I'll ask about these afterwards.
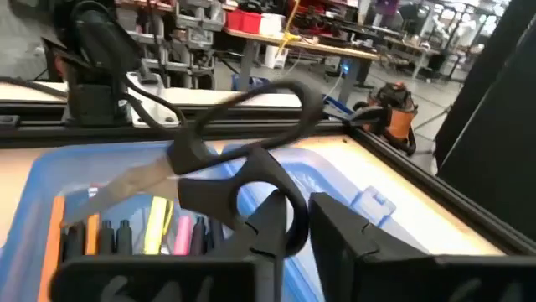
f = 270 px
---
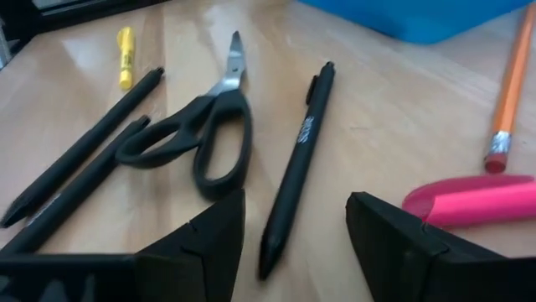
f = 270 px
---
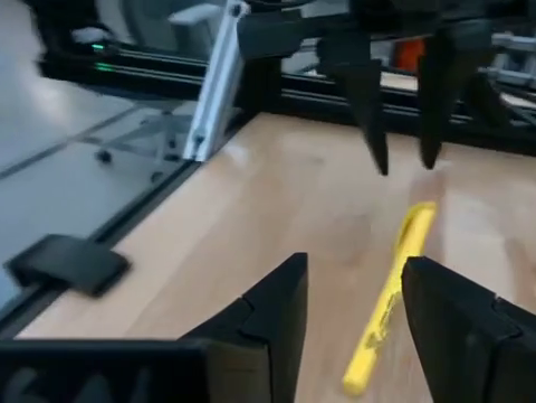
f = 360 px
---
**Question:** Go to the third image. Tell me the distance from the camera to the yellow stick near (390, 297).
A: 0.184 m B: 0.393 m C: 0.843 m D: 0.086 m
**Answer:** A

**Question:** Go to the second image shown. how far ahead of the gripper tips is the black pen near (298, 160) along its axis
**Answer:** 0.014 m

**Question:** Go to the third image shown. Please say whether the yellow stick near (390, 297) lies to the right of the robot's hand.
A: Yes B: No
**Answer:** A

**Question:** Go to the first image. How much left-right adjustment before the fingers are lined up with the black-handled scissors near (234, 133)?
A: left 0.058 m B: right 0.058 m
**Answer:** A

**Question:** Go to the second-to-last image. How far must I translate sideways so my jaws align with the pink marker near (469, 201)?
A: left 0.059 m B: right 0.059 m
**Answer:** B

